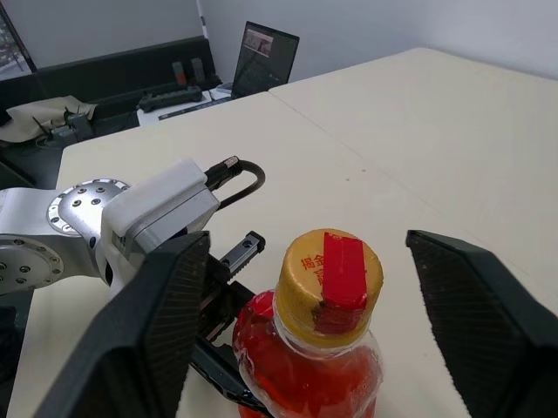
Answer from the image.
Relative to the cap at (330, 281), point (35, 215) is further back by 128 millimeters.
